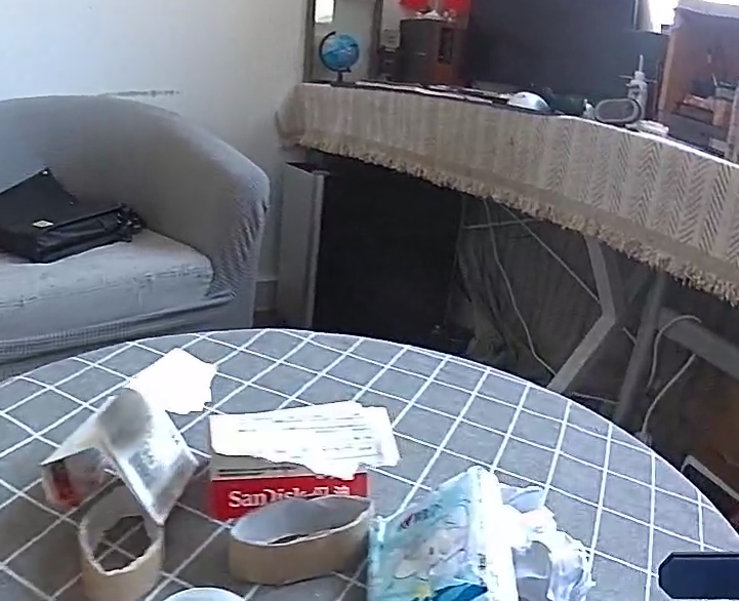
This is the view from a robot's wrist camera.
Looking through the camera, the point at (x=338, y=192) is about 163 cm away.
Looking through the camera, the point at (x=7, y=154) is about 128 cm away.
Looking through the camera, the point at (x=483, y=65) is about 174 cm away.
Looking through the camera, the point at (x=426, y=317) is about 190 cm away.
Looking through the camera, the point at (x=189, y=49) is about 156 cm away.
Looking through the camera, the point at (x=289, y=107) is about 175 cm away.
